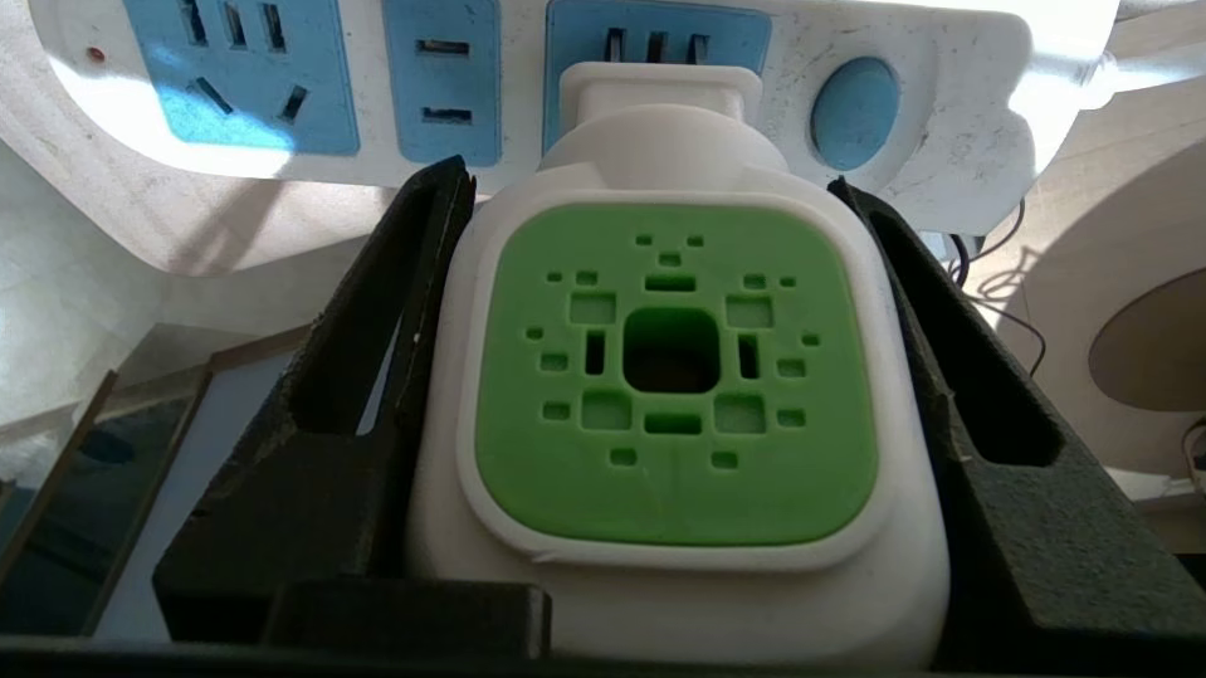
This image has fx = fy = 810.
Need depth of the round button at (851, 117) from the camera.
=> 5.7 in
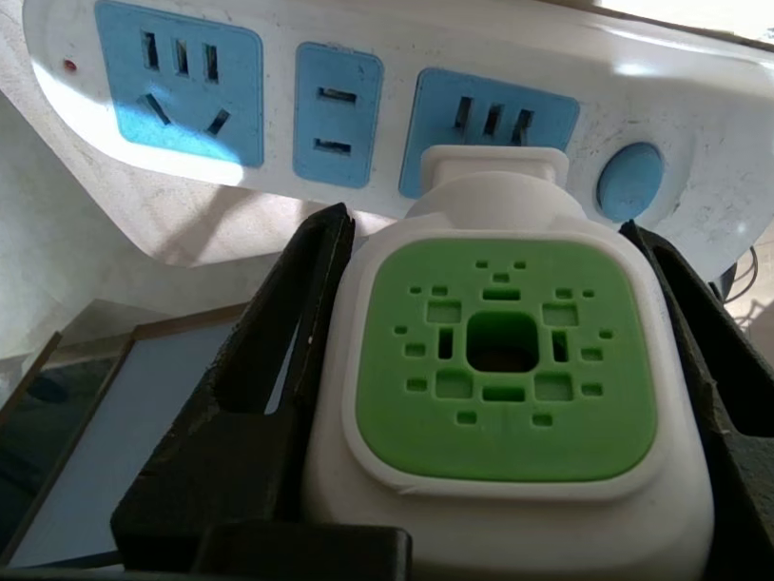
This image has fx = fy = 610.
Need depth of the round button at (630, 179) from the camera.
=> 5.7 in
